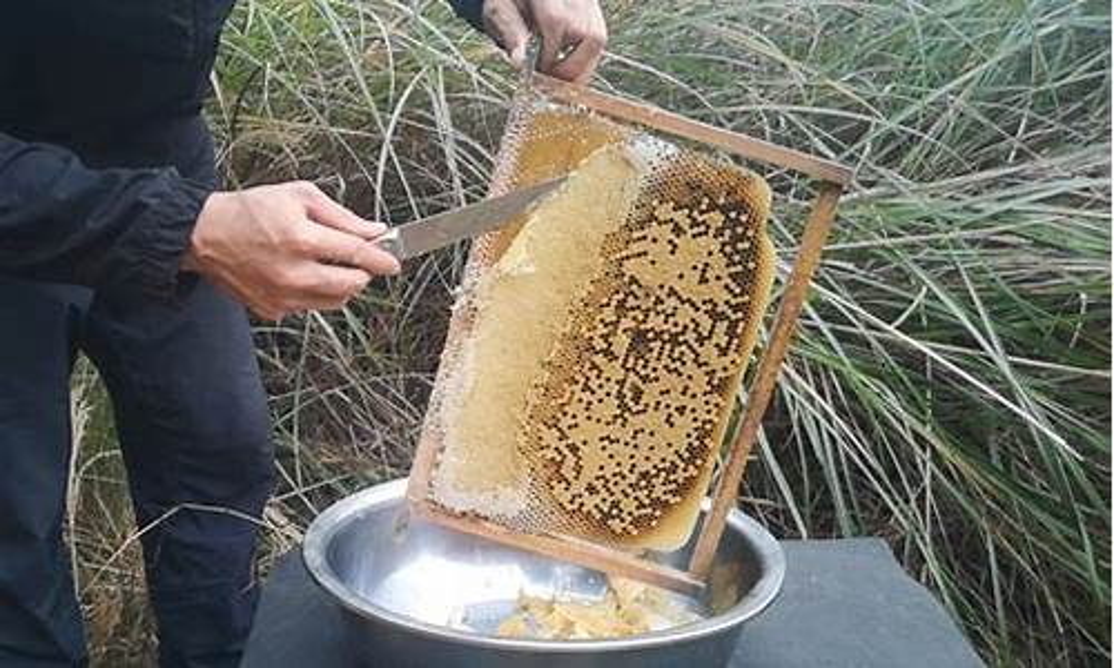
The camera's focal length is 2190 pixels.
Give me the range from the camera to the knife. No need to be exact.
1.4 metres.
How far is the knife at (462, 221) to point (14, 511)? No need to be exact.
0.5 metres.
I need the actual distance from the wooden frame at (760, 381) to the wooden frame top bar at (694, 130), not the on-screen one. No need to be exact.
0.2 metres.
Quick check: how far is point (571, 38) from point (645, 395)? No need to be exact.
0.3 metres.
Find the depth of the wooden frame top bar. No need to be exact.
1.4 metres.
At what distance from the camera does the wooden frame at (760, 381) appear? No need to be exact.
1.5 metres.
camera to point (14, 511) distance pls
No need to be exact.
1.6 metres.
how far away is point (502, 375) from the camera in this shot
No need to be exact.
1.5 metres.
